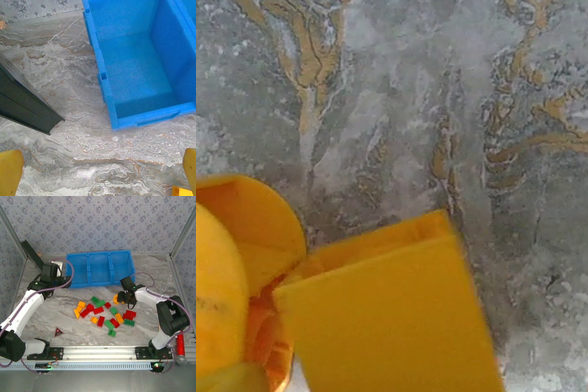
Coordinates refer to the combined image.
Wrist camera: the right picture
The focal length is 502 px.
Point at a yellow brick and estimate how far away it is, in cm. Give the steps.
Position in the image: (391, 347)
Edges: (307, 386), (486, 329)
Apparent span = √((486 − 307)² + (386 − 329)²) = 188 px
True span ≈ 3.2 cm
Depth = focal length × true span ÷ apparent span = 502 × 3.2 ÷ 188 = 8.5 cm
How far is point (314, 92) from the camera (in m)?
0.11
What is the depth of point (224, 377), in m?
0.08
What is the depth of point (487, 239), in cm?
11.3
